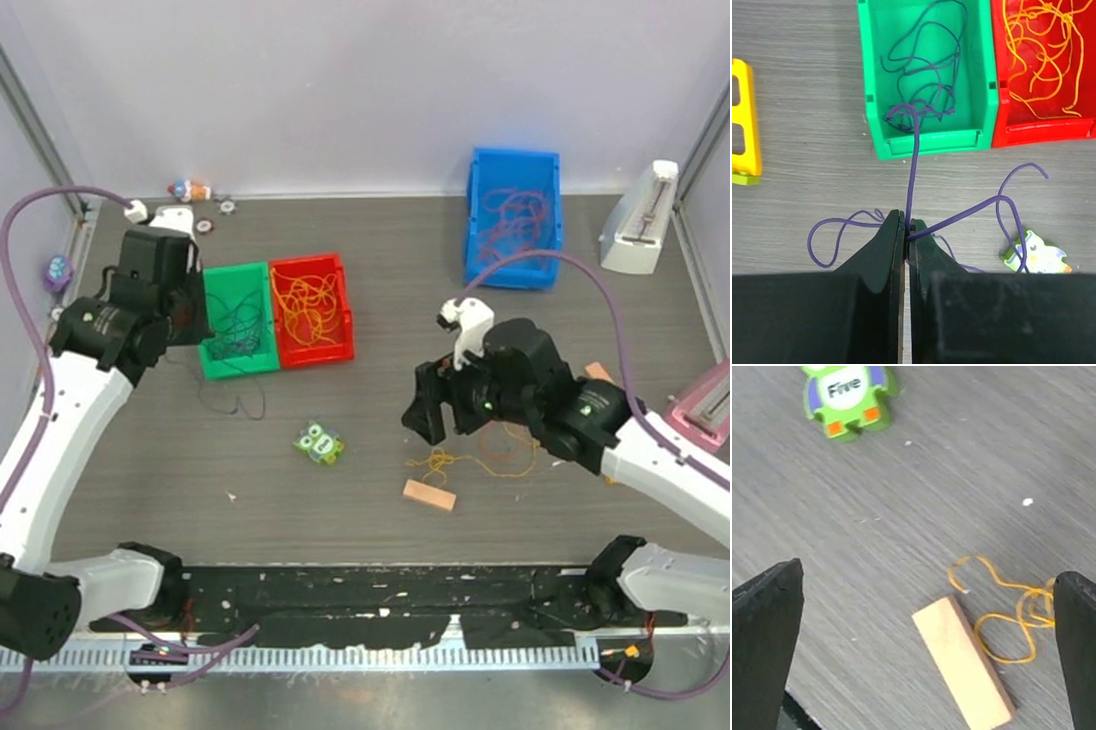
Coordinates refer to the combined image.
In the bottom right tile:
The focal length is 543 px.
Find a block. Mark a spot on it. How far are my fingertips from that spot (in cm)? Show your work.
Where the fingertips would meet: pixel (925, 579), depth: about 14.9 cm
Block: pixel (964, 666), depth: about 29.8 cm
Forward = object depth - fingertip depth = 29.8 - 14.9 = 14.9 cm
Right of the fingertips: about 1.8 cm
Down from the fingertips: about 6.5 cm
Straight-line distance = sqrt(forward^2 + right^2 + down^2) = sqrt(14.9^2 + 1.8^2 + 6.5^2) = 16.4 cm
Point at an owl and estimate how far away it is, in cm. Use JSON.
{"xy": [843, 376], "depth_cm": 32.3}
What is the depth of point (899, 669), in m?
0.325
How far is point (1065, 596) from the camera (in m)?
0.135
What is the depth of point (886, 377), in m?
0.316
